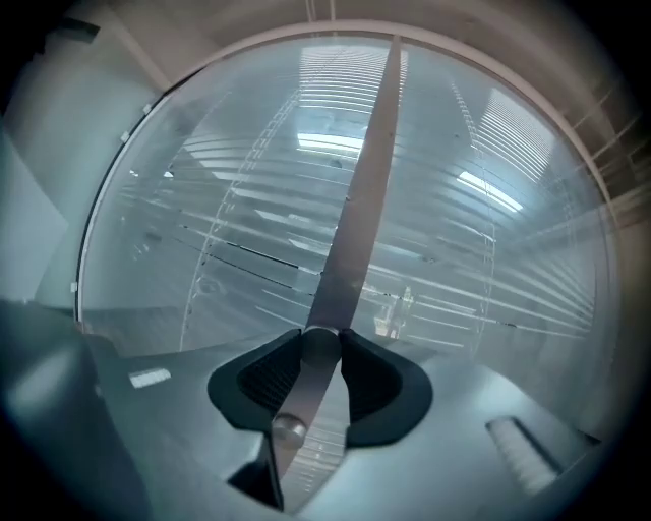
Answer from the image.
<question>Find the depth of the translucent wand at 365,153. Answer in a sentence.</question>
<answer>From where the picture was taken, the translucent wand at 365,153 is about 12.1 cm away.</answer>
<question>What's the range from the camera to the spot at pixel 345,244? Answer in a sentence.</question>
<answer>From the viewpoint of this photo, the spot at pixel 345,244 is 11.1 cm away.</answer>
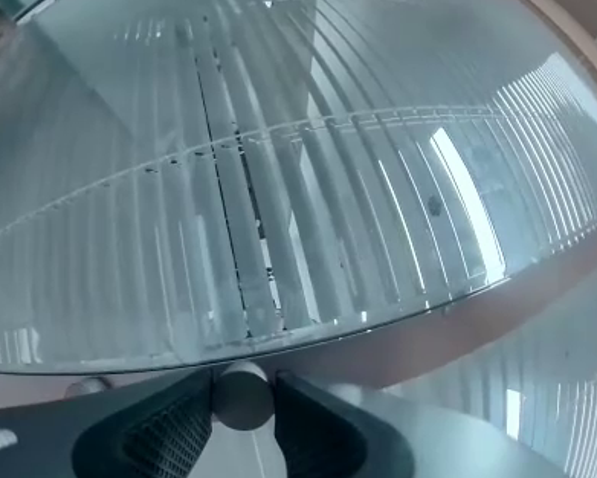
<question>Find the depth of the spot at pixel 313,95. Answer in a sentence.</question>
<answer>From where the picture was taken, the spot at pixel 313,95 is about 20.4 cm away.</answer>
<question>What's the range from the camera to the spot at pixel 118,148? Answer in a sentence.</question>
<answer>From the viewpoint of this photo, the spot at pixel 118,148 is 17.3 cm away.</answer>
